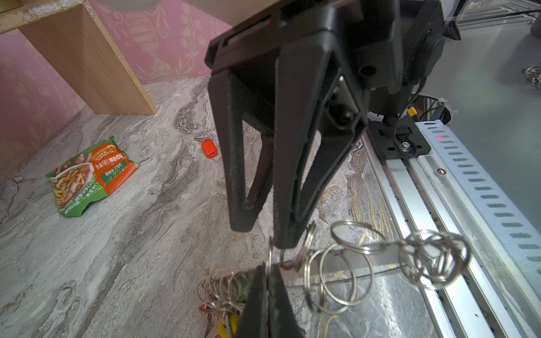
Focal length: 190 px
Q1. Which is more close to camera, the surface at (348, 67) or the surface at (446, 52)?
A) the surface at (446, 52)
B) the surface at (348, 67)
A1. B)

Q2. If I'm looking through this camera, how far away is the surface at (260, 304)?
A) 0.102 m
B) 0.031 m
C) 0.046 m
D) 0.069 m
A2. D)

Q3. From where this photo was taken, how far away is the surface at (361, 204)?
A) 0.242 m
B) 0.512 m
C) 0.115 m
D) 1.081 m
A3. A)

